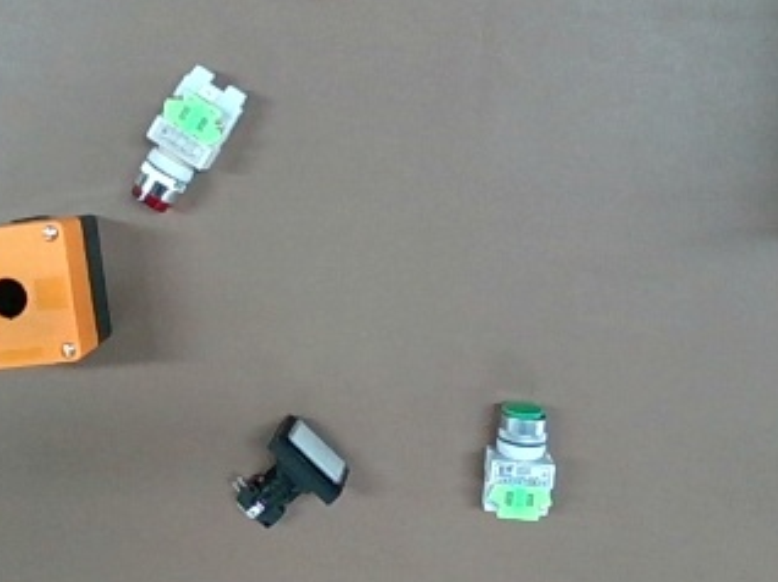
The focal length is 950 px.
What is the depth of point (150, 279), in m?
0.57
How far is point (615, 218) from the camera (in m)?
0.55
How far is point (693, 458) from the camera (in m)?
0.57
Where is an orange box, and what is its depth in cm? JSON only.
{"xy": [20, 294], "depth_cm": 52.2}
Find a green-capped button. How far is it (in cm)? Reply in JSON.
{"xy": [517, 465], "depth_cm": 54.7}
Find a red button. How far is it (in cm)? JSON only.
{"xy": [187, 130], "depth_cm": 53.3}
